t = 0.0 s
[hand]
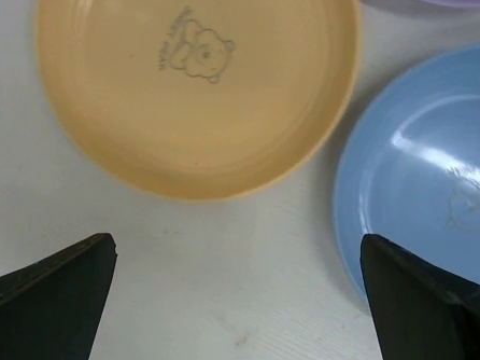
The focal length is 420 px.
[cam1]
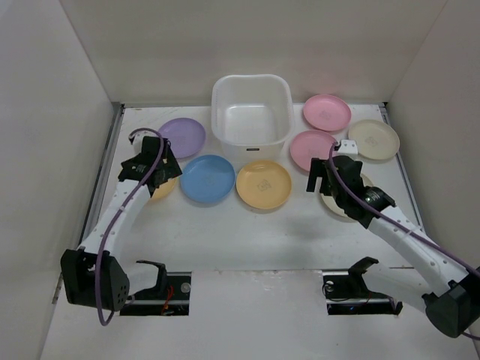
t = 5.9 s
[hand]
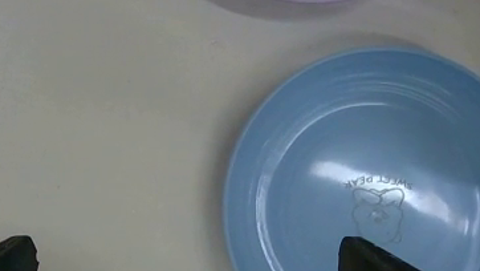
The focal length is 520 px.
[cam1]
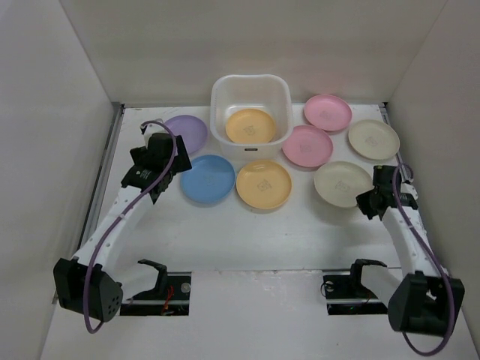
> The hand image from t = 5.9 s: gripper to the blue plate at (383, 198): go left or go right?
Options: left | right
right
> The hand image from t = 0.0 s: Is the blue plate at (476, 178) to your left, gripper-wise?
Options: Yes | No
No
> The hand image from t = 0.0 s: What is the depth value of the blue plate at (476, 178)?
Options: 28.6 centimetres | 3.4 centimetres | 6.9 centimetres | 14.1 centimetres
28.6 centimetres
